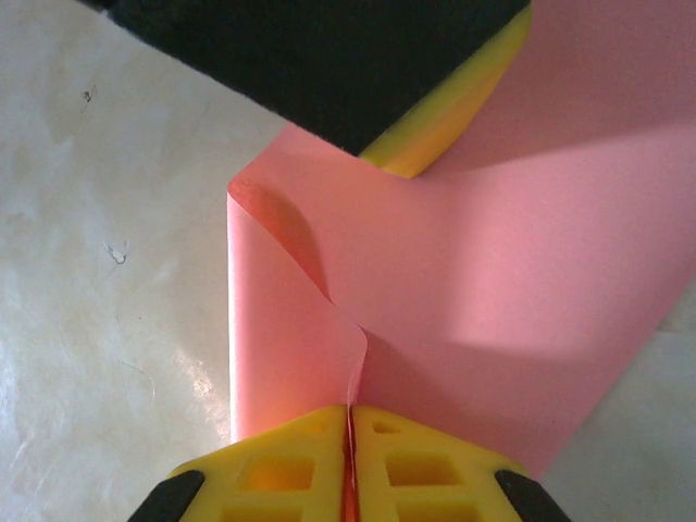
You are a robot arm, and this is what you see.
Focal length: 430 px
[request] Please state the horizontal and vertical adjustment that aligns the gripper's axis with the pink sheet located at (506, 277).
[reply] right by 3.5 cm, up by 2.9 cm
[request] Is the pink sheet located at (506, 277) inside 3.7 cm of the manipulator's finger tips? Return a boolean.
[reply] false
